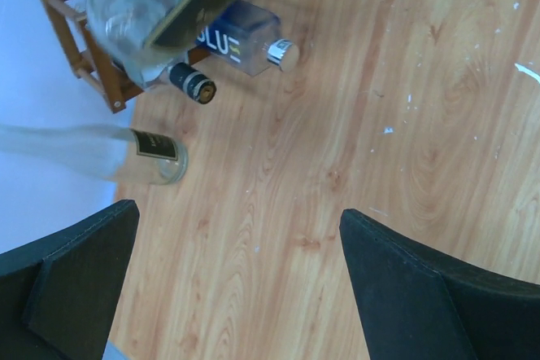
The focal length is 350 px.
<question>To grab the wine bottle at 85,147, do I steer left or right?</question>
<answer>left</answer>
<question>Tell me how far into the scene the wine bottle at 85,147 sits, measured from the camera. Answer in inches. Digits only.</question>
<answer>18.0</answer>
